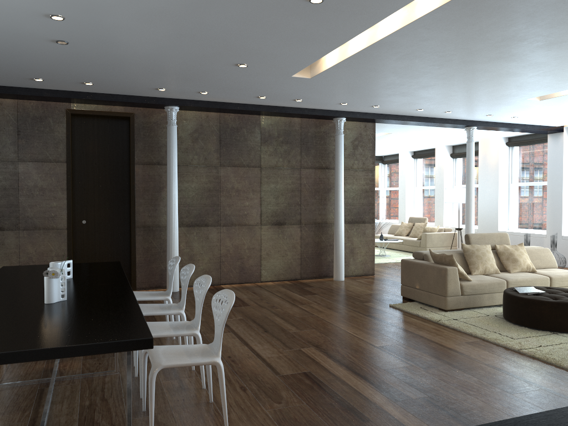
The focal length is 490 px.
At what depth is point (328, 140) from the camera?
353 inches

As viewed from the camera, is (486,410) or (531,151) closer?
(486,410)

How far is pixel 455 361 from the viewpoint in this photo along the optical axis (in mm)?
4397

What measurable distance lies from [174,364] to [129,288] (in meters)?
1.17

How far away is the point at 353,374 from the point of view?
4079 mm

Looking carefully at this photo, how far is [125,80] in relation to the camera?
21.0 ft

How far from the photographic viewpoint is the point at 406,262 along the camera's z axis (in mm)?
7022

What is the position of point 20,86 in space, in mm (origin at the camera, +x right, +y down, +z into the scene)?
(-3620, -1732, 6752)

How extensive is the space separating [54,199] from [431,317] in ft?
18.4

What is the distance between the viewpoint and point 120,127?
7.88 metres

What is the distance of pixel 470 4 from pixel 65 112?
232 inches

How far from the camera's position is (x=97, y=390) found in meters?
3.74

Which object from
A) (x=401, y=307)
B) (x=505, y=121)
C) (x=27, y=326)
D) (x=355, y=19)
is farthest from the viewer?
(x=505, y=121)

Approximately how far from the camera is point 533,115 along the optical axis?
357 inches

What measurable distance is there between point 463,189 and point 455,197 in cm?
27

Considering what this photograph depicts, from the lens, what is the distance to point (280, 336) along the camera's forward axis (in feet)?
17.1

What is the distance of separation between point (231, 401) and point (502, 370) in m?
2.33

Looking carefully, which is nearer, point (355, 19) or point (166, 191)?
point (355, 19)

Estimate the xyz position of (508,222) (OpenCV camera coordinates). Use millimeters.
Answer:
(5631, 230, 12345)

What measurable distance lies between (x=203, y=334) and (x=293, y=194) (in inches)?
156

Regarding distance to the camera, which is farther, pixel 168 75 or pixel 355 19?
pixel 168 75

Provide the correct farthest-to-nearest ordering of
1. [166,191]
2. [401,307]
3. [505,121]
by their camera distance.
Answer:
[505,121] → [166,191] → [401,307]

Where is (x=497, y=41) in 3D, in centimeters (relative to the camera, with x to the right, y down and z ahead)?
(210, -168, 482)
